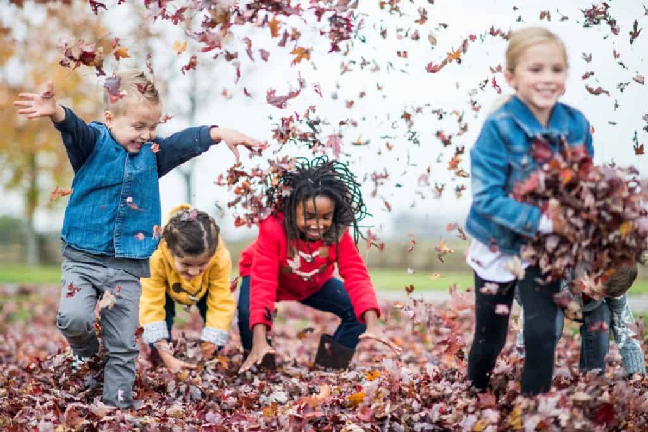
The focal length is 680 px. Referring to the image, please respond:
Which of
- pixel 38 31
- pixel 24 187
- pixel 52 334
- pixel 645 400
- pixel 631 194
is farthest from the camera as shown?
pixel 24 187

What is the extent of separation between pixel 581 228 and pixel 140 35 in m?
17.3

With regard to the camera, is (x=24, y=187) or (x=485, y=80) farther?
(x=24, y=187)

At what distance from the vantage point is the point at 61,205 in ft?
87.1

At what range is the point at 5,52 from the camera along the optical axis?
717 inches

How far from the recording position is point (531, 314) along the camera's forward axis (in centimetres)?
291

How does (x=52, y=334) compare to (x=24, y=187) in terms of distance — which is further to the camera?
(x=24, y=187)

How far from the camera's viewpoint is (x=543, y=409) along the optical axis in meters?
2.78

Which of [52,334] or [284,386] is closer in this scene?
[284,386]

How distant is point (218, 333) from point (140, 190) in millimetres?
1707

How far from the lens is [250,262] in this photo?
5.52 metres

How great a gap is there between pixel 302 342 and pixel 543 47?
5.61 m

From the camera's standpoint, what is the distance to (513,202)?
2793 millimetres

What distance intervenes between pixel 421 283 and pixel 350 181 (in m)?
12.7

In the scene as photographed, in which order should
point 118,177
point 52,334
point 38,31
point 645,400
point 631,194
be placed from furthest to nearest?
1. point 38,31
2. point 52,334
3. point 118,177
4. point 645,400
5. point 631,194

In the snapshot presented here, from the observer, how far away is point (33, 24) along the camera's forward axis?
20.4m

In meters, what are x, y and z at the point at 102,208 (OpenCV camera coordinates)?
(-1.27, -0.04, 3.90)

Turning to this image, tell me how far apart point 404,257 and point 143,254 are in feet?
56.2

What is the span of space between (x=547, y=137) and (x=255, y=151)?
5.93 feet

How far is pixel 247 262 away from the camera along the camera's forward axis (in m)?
5.52

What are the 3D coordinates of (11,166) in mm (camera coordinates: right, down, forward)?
(-10999, -1761, 23984)

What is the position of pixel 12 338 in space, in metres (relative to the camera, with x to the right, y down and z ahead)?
(-3.59, 1.42, 7.86)

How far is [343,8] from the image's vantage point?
374 centimetres
